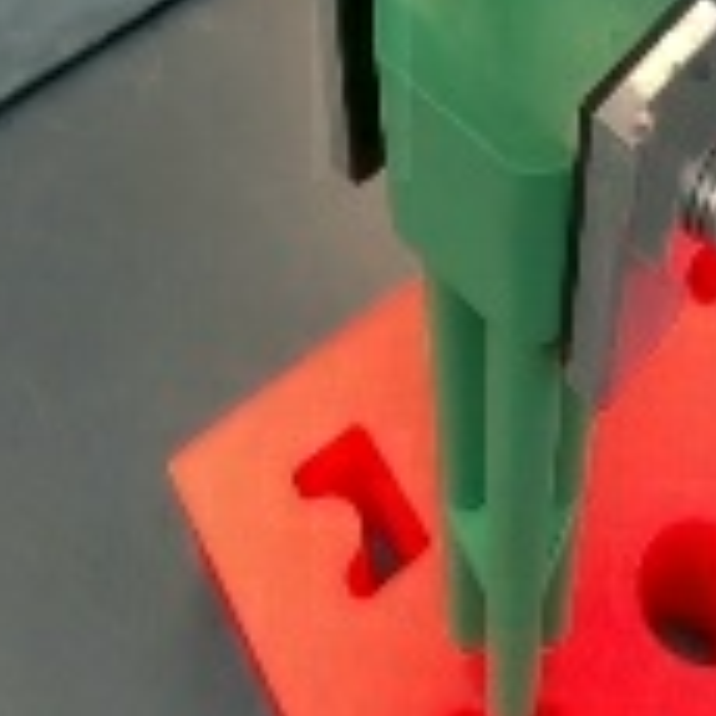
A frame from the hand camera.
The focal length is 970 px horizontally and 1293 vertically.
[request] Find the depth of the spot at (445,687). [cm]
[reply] ~26.3 cm
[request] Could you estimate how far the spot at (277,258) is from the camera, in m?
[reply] ~0.409 m
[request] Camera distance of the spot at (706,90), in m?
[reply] ~0.110 m
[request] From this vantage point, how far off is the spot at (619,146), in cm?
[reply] ~11.1 cm
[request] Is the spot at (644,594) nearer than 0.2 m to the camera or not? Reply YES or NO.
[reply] NO
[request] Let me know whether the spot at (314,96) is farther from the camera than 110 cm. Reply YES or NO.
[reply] NO
